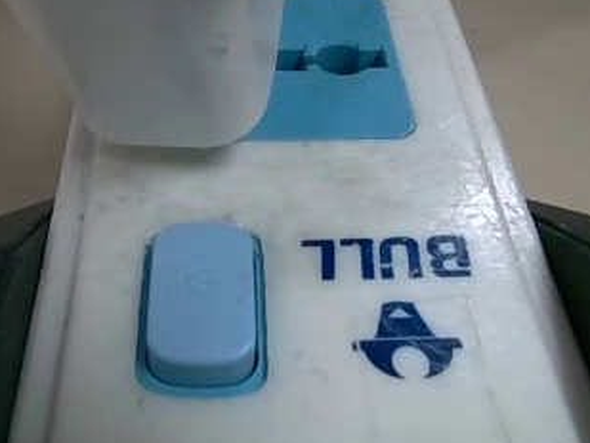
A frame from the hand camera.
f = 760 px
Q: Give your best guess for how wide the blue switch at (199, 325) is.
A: 0.012 meters
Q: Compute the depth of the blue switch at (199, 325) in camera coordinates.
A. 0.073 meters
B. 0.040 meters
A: A.
